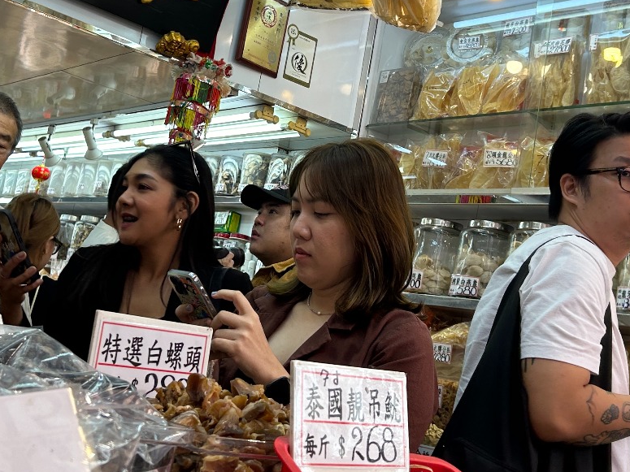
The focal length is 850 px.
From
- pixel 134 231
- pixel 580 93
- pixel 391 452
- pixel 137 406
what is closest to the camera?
pixel 137 406

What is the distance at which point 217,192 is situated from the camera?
4.70 m

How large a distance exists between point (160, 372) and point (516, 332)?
30.8 inches

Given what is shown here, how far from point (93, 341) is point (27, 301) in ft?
8.97

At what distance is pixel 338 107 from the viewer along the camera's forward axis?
13.9ft

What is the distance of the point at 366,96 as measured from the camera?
4.31m

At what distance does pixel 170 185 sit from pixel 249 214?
92.3 inches

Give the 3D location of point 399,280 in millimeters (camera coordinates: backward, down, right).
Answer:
(-1880, 99, 184)

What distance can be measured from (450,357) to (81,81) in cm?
232

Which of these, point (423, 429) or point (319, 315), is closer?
point (423, 429)

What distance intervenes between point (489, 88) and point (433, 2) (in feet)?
3.51

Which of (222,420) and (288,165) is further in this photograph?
(288,165)

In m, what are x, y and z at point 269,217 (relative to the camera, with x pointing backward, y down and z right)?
(-3.48, -0.08, -0.19)

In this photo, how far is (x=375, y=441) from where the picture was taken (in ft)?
3.72

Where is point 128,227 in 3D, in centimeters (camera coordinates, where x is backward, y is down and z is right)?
(-250, -2, -55)

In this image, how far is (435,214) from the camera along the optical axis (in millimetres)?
4096

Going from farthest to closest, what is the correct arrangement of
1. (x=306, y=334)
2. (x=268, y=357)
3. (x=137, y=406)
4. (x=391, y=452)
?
(x=306, y=334)
(x=268, y=357)
(x=391, y=452)
(x=137, y=406)

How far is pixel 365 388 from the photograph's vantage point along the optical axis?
113 cm

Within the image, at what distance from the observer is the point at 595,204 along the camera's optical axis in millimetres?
1959

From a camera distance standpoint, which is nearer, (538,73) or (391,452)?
(391,452)

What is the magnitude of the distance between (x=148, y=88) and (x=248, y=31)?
28.5 inches

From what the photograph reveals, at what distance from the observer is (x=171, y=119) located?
3629mm

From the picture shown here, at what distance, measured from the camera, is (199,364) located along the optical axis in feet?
4.51
